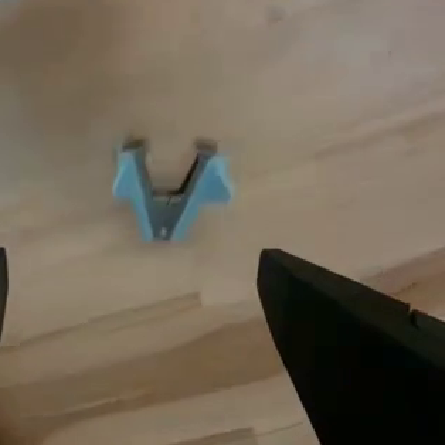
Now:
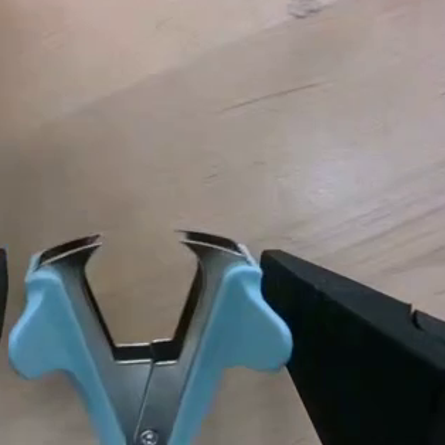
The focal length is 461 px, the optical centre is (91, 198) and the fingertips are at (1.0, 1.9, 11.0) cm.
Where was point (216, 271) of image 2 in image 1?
[203, 160]
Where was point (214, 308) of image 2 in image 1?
[200, 177]
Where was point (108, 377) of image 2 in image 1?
[147, 204]
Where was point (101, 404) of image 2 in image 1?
[142, 214]
